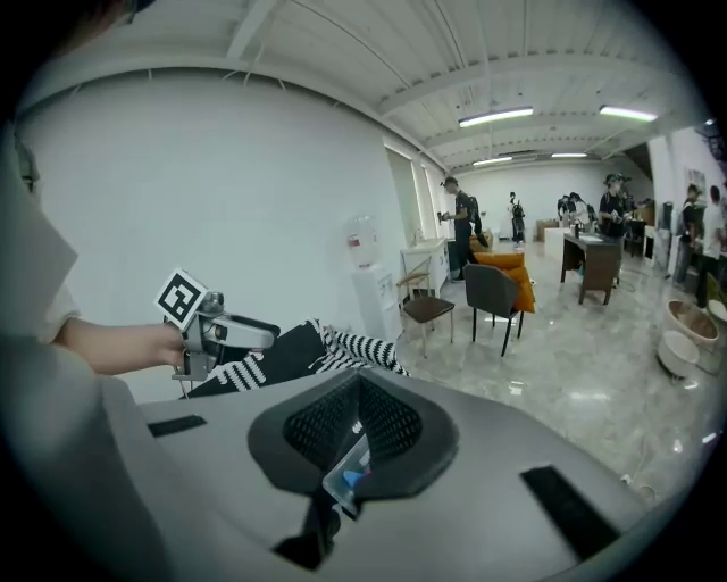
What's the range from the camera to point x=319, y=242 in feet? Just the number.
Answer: 5.2
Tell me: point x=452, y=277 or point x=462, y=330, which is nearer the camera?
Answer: point x=462, y=330
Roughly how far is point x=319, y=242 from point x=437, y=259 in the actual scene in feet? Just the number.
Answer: 6.1
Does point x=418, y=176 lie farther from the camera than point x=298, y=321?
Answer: Yes
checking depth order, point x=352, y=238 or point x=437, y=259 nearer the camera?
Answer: point x=352, y=238
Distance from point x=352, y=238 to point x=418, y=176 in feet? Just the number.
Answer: 9.8
